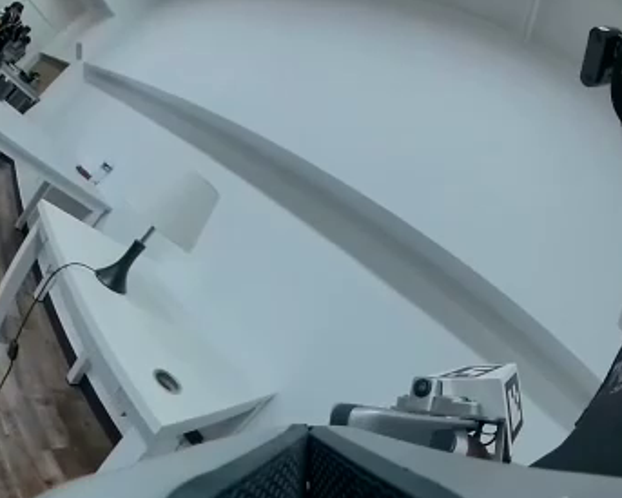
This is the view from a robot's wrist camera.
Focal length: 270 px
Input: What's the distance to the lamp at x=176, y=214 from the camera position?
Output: approximately 24.2 in
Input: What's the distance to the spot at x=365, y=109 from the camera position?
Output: approximately 43.9 in
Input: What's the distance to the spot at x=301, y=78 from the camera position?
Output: approximately 50.2 in
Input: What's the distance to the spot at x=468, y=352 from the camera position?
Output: approximately 31.9 in
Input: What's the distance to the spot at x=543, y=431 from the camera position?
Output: approximately 25.2 in
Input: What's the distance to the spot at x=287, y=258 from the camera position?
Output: approximately 41.9 in
